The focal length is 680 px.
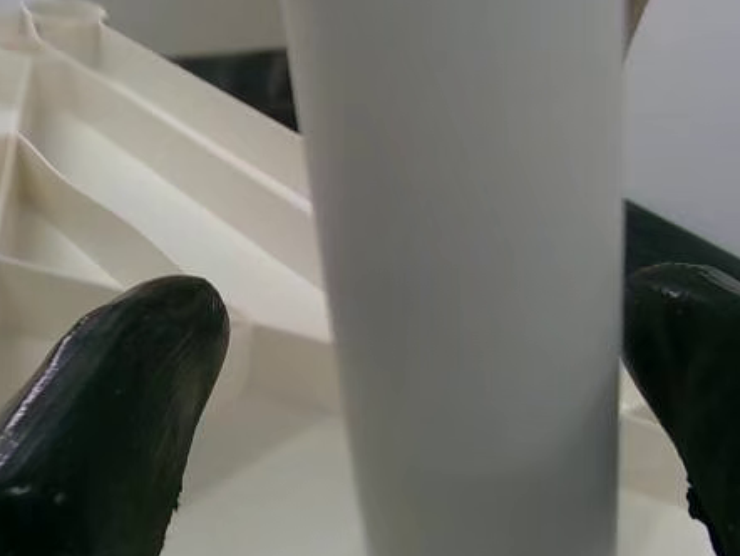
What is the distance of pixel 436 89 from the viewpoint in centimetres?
6.7

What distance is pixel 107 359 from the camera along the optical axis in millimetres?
72

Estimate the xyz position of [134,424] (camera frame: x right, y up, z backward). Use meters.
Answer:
(-0.024, -0.015, -0.070)

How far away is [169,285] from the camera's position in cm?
8.7

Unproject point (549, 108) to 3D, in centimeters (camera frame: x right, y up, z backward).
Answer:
(1.9, 1.8, -7.0)

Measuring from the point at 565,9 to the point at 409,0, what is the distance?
0.053 ft

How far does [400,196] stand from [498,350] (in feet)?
0.067

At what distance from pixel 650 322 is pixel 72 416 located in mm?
64

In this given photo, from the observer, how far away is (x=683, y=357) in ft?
0.258

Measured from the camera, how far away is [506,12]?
0.065 meters

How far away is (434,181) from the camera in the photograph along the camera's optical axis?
71 mm

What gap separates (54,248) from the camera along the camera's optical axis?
0.246 m

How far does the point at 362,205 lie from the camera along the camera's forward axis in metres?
0.075

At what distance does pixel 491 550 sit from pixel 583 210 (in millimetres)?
43

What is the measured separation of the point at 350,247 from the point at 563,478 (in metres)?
0.038

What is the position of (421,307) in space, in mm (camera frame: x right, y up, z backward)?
(6, -3, -76)

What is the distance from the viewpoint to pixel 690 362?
7.8 centimetres
